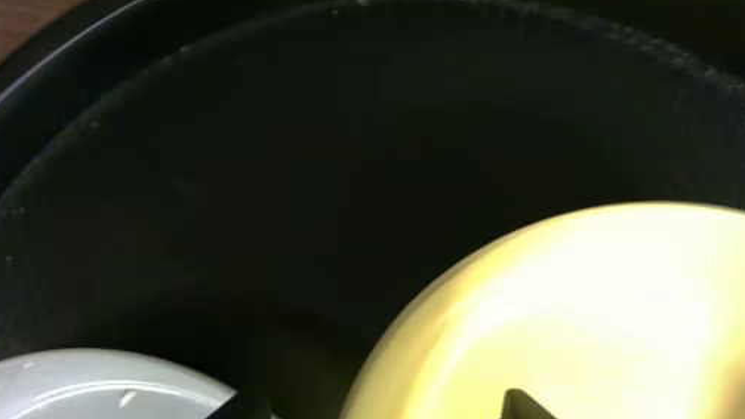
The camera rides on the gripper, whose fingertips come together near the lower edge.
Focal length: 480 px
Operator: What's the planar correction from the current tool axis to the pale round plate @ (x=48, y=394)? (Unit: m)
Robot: Left by 0.101 meters, down by 0.033 meters
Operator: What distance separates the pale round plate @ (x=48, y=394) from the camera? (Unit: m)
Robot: Around 0.145 meters
